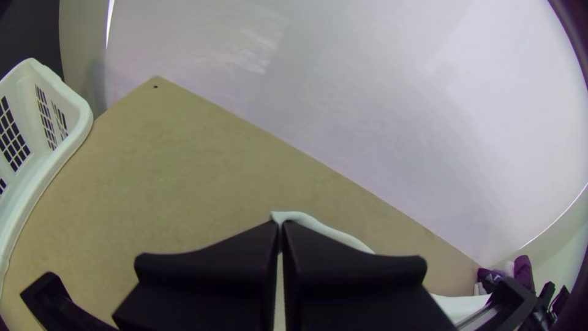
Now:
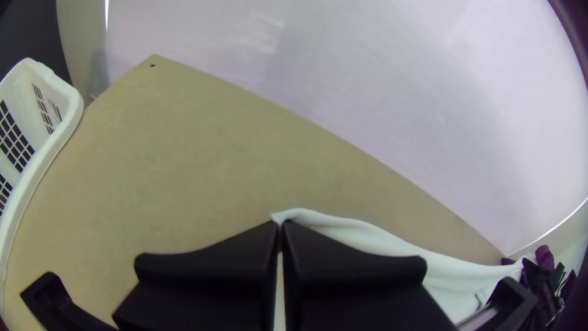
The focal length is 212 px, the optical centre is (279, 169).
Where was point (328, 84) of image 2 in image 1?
[310, 111]
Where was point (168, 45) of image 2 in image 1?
[165, 64]
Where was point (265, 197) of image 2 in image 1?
[252, 208]
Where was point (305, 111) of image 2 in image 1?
[288, 134]
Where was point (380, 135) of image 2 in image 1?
[355, 158]
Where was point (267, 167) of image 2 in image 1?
[254, 184]
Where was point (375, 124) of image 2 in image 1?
[351, 147]
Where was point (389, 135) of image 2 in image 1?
[364, 157]
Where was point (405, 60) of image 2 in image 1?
[380, 91]
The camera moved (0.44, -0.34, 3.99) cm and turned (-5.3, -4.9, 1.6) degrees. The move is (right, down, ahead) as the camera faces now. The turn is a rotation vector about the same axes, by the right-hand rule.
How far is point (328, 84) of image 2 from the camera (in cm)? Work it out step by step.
Match in image 1: (310, 111)
Lens distortion: too large to triangulate
Depth by eye ≈ 33.9 cm
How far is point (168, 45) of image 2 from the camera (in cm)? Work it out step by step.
Match in image 1: (165, 64)
Lens distortion: too large to triangulate
Depth by eye ≈ 35.8 cm
